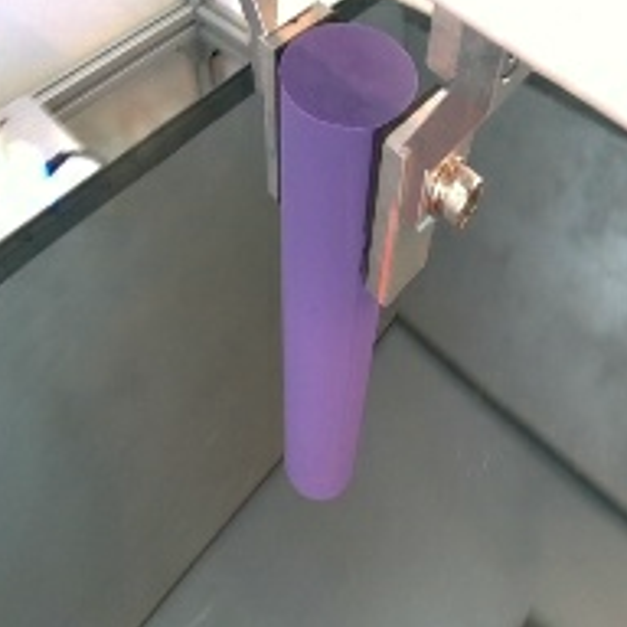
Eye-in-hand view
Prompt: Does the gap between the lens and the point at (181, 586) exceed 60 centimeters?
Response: no

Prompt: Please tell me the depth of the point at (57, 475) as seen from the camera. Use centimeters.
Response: About 34.8 centimeters from the camera.

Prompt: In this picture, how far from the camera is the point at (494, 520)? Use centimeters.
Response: Maybe 42.1 centimeters.

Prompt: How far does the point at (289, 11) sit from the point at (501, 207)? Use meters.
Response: They're about 0.379 meters apart.

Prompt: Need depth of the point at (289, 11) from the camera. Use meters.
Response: 0.134 meters or so.

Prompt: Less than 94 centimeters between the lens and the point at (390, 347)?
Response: yes

